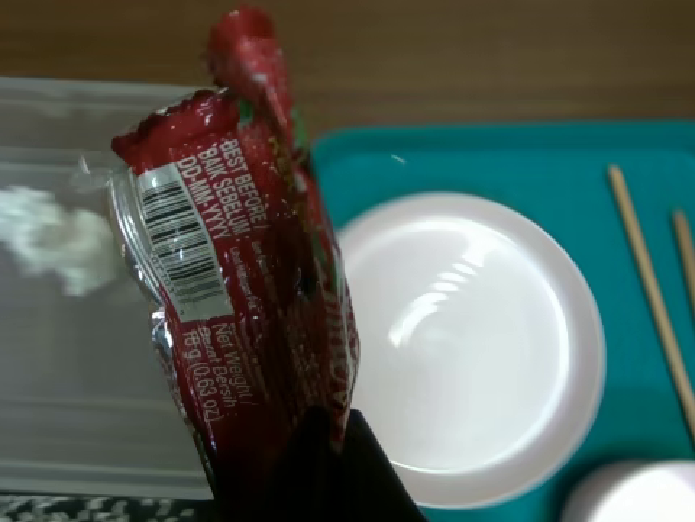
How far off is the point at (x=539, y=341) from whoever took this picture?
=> Roughly 29.8 centimeters.
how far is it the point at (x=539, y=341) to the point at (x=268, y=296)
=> Close to 24.3 centimeters.
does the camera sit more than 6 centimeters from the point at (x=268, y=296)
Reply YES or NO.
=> YES
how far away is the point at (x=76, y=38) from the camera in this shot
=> Roughly 33.4 centimeters.
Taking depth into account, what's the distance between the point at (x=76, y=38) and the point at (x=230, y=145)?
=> approx 32.2 centimeters
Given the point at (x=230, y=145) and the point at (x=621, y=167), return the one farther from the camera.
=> The point at (x=621, y=167), it's more distant.
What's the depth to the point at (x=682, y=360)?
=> Approximately 30.3 centimeters.
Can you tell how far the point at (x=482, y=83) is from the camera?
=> 33.0 centimeters from the camera.
